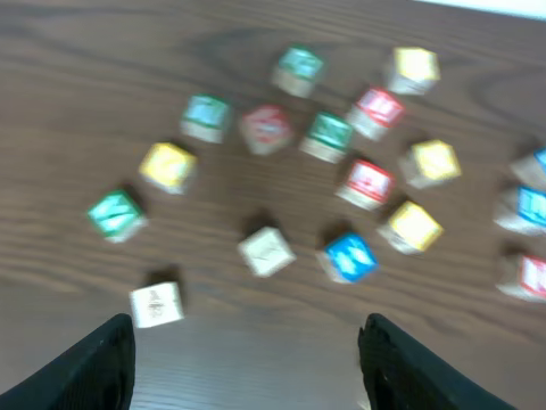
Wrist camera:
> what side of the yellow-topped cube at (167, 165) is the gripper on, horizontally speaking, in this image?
right
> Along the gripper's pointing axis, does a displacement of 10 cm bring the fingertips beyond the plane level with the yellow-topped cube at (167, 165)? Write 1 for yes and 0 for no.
0
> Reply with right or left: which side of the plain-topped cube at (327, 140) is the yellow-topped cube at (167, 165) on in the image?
left
